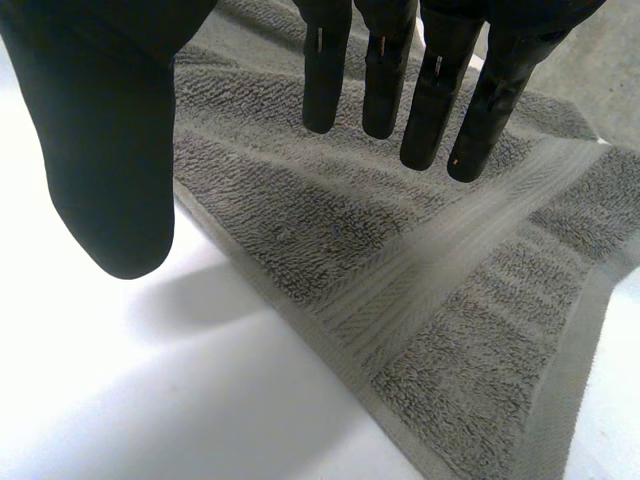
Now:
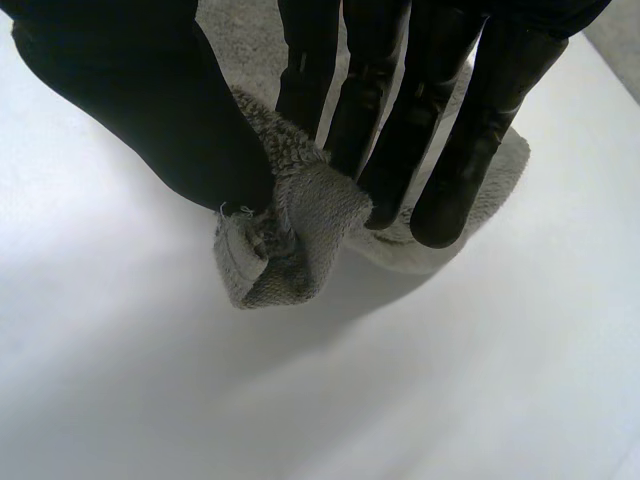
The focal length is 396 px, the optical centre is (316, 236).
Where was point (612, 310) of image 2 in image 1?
out of view
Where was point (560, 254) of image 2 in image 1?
out of view
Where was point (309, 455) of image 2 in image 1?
out of view
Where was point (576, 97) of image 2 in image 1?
out of view
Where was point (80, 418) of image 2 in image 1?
out of view
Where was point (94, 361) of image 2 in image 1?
out of view
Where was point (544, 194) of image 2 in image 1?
out of view
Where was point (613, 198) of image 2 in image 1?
out of view
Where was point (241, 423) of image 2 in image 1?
out of view
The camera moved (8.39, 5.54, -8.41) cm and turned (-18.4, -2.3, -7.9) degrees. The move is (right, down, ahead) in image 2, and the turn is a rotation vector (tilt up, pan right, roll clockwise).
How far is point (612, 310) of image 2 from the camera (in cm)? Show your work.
Match in image 1: out of view, so can't triangulate
Depth ≈ 34.6 cm
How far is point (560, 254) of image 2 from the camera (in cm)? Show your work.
Match in image 1: out of view, so can't triangulate
Depth ≈ 34.4 cm
